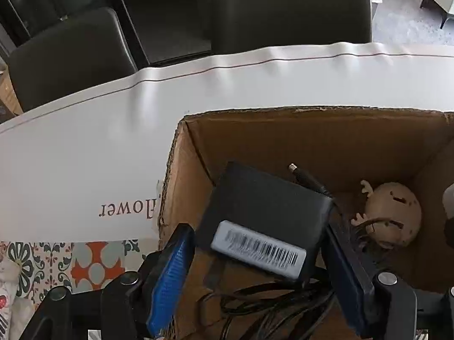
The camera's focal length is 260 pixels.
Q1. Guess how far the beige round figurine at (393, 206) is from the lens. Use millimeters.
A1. 237

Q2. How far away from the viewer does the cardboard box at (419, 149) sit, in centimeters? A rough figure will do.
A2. 20

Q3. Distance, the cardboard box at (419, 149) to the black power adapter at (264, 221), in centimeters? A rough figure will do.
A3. 18

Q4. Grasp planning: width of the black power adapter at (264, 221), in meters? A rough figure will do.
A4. 0.05

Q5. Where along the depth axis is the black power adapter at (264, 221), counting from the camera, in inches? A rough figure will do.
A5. 4

